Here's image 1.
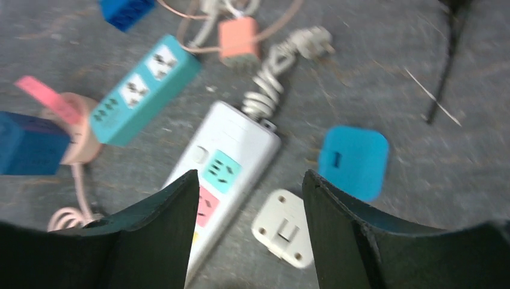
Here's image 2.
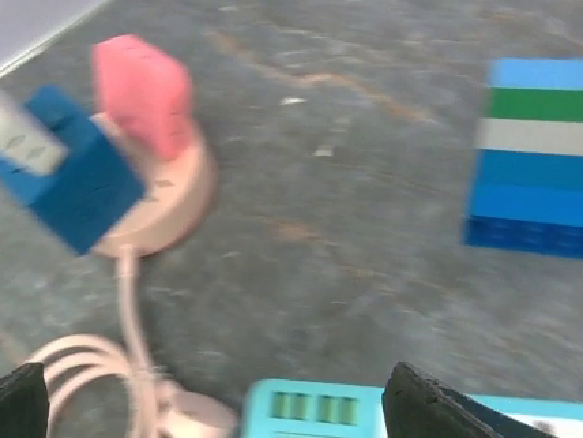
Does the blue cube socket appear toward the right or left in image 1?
left

